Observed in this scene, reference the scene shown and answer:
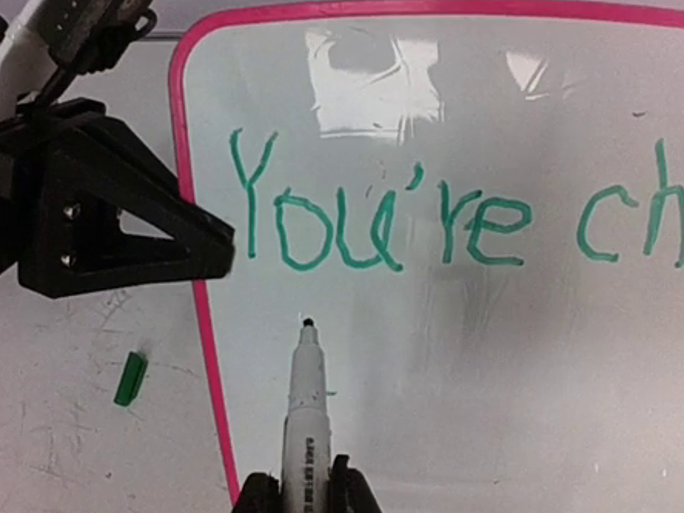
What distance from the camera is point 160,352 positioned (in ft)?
1.270

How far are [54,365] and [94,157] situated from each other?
0.944ft

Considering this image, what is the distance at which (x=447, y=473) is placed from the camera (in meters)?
0.221

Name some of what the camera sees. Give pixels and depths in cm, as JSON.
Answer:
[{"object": "green marker cap", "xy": [128, 379], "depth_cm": 36.8}, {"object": "whiteboard", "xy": [513, 396], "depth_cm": 19.9}, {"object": "white marker", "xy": [307, 427], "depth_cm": 10.4}]

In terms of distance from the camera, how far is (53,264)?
18.7 centimetres

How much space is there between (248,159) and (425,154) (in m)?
0.063

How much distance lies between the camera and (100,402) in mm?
367

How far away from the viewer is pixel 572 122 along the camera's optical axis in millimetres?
156

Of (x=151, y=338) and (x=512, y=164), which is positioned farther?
(x=151, y=338)

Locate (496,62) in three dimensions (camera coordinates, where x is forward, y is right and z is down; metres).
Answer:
(0.155, 0.050, -0.060)

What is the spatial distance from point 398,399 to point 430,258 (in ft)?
0.210

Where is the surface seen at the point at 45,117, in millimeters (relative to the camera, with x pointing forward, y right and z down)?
(187, -120, -56)

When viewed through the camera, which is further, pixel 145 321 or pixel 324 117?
pixel 145 321

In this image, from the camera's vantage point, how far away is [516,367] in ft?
0.634

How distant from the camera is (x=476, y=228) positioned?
6.96 inches

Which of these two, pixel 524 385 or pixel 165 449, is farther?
pixel 165 449

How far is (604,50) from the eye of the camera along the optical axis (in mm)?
145

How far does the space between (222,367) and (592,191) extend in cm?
16.5
